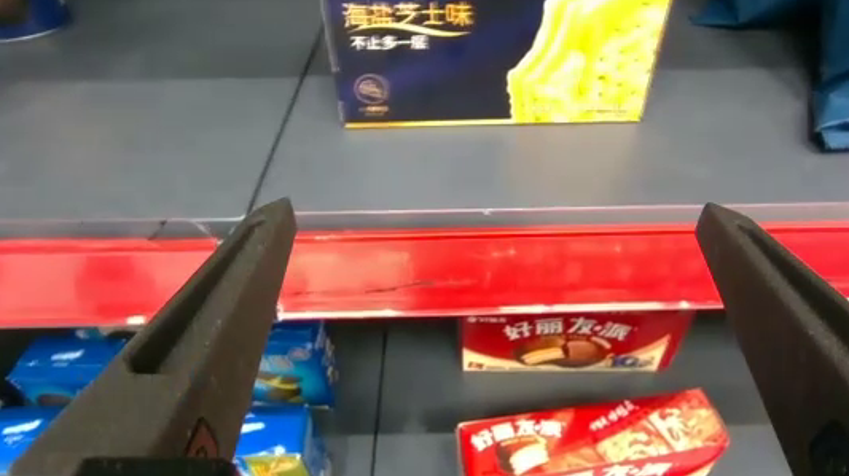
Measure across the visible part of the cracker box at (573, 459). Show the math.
Physical size ≈ 24.6 cm
Opposite edges: (463, 475), (728, 438)
Size in the image = √((728 - 463)² + (475 - 438)²) = 268 px
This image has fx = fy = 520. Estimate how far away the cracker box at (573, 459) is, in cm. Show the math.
Distance from the camera = focal length · physical size / size in the image = 520 · 24.6 / 268 = 47.7 cm
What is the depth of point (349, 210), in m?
0.24
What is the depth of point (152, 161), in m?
0.27
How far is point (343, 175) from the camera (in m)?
0.26
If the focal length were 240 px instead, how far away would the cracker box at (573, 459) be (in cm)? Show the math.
Distance from the camera = focal length · physical size / size in the image = 240 · 24.6 / 268 = 22.0 cm
